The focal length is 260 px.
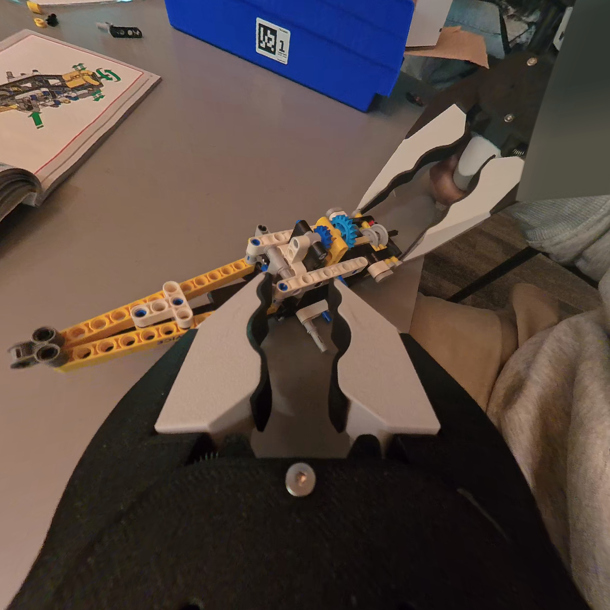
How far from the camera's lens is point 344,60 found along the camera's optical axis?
29.2cm

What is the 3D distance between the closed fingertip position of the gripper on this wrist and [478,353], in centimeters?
18.8

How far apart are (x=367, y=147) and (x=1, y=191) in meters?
0.317

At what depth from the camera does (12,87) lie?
8.36 inches

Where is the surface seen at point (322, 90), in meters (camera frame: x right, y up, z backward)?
(0.022, 0.273, -0.326)

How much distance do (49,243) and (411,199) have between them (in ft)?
1.020

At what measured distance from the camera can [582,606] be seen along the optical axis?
4.0 centimetres

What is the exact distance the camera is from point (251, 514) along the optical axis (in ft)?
0.149

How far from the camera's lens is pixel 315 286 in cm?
15.4

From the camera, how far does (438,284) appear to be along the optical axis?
1.230 m

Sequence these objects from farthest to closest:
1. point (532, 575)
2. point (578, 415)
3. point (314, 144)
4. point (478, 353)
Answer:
point (314, 144) → point (478, 353) → point (578, 415) → point (532, 575)

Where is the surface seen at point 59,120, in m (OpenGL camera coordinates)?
(-0.200, 0.150, -0.208)

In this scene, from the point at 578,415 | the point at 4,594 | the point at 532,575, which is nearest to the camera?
the point at 532,575

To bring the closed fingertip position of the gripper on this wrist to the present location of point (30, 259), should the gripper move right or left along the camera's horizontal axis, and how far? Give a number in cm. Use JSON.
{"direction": "left", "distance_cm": 17.0}

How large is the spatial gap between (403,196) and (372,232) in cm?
13.1

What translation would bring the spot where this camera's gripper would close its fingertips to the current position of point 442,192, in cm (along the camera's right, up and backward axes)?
(12.7, 8.9, -8.3)

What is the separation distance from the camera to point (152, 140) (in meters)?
0.227

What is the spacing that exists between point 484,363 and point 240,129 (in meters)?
0.324

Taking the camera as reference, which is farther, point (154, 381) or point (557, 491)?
point (557, 491)

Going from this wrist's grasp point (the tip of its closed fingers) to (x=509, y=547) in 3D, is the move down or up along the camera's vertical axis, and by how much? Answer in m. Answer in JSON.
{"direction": "down", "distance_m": 0.054}

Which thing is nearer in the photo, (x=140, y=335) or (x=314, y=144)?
(x=140, y=335)

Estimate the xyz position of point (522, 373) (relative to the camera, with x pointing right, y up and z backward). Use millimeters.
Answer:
(178, -56, -210)

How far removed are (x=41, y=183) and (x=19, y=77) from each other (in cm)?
13.3

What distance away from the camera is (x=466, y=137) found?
0.202 meters

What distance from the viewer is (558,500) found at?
144 mm

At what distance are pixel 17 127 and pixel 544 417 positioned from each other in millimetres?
428

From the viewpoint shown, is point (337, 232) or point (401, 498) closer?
point (401, 498)
